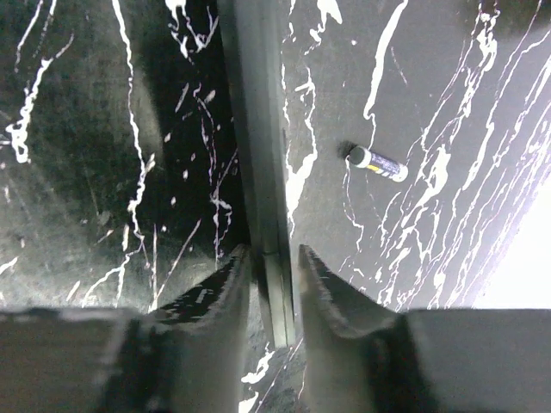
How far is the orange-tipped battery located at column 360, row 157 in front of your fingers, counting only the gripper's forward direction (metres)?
0.042 metres
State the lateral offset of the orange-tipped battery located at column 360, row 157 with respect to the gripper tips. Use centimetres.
right by 4.1 centimetres
